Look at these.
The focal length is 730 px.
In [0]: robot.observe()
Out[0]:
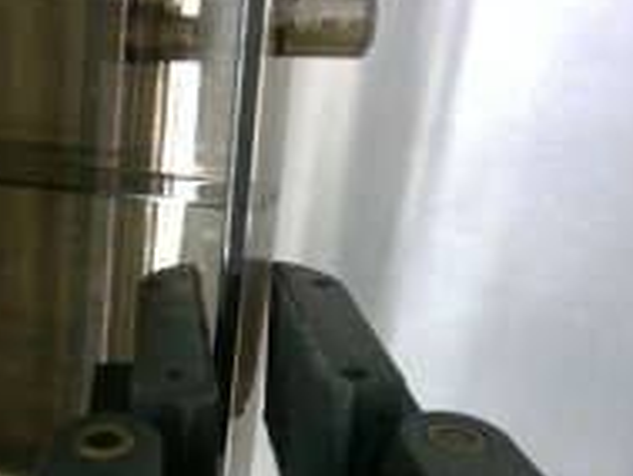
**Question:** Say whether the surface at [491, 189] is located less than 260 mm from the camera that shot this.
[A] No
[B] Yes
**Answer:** B

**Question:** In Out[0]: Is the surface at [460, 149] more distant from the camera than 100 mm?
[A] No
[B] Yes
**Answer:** B

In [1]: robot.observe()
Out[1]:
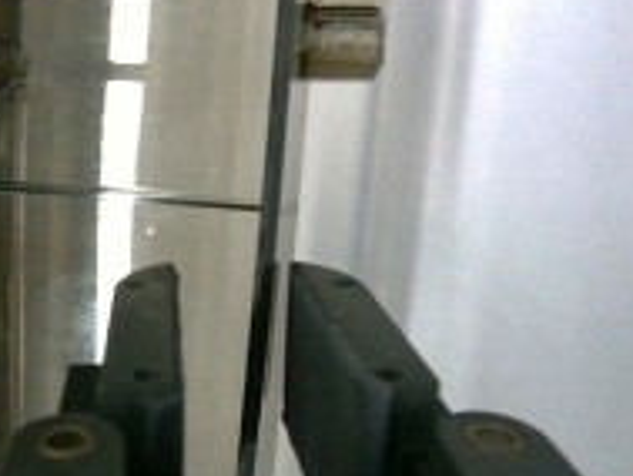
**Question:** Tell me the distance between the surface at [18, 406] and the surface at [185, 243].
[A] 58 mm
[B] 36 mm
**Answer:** A

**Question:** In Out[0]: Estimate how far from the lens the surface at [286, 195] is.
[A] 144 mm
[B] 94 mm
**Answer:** A

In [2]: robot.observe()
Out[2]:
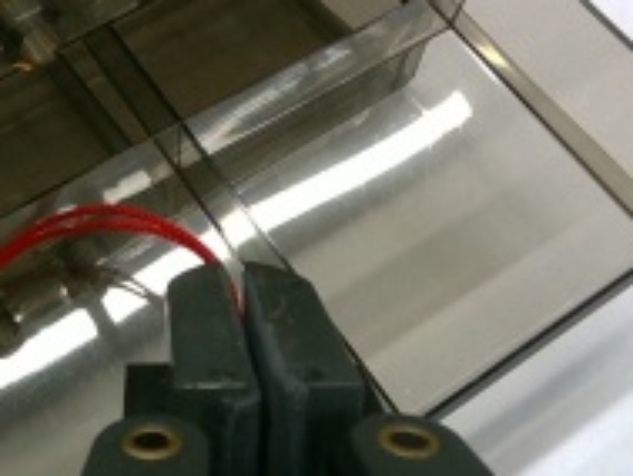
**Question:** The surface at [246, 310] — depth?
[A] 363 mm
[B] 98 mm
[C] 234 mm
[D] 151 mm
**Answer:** B

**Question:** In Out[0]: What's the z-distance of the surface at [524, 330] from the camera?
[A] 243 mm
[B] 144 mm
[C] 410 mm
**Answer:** B

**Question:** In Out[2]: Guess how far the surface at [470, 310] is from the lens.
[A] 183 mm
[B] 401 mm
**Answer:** A

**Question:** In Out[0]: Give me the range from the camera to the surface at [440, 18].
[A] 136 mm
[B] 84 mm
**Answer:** A

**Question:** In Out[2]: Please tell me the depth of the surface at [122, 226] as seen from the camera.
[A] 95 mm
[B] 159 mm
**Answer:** B

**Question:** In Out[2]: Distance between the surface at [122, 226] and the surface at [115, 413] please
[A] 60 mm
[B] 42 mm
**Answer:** B

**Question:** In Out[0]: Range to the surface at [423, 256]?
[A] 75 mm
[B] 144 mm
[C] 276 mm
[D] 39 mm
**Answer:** B

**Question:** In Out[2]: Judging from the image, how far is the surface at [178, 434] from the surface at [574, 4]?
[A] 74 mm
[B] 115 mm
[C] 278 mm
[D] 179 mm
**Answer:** B

